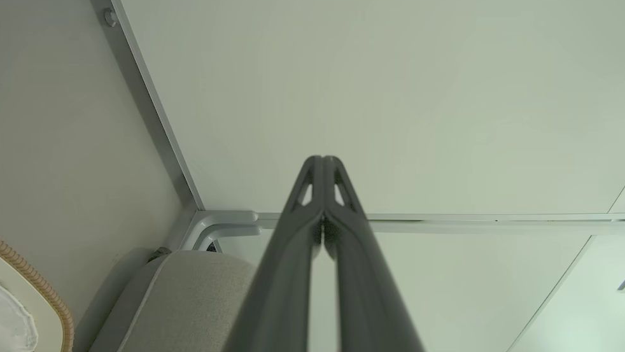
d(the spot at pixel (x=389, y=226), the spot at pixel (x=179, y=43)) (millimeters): 672
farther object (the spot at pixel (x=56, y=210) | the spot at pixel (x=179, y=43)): spot at pixel (x=179, y=43)
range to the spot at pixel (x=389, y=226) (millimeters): 866
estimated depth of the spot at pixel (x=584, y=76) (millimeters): 539
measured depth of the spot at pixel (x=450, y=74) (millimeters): 581
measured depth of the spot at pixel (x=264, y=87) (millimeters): 644
